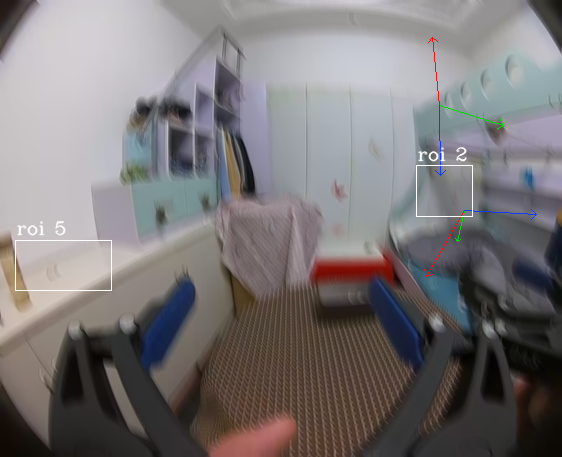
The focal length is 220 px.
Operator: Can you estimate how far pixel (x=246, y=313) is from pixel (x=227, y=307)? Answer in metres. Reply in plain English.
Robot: Somewhere around 0.96 m.
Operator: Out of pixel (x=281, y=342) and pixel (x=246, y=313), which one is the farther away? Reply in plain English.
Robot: Farther: pixel (x=246, y=313)
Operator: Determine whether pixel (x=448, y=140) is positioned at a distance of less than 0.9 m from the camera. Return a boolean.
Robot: False
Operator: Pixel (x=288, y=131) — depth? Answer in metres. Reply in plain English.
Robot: The depth is 1.81 m.
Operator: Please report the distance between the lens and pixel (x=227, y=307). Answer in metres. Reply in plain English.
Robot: The camera is 1.34 m from pixel (x=227, y=307).
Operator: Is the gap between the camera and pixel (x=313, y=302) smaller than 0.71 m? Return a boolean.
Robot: True
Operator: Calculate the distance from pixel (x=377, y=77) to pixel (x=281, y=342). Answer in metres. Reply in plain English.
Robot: I get 2.14 m.
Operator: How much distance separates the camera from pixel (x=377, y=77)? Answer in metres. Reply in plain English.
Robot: I'd say 1.56 m.
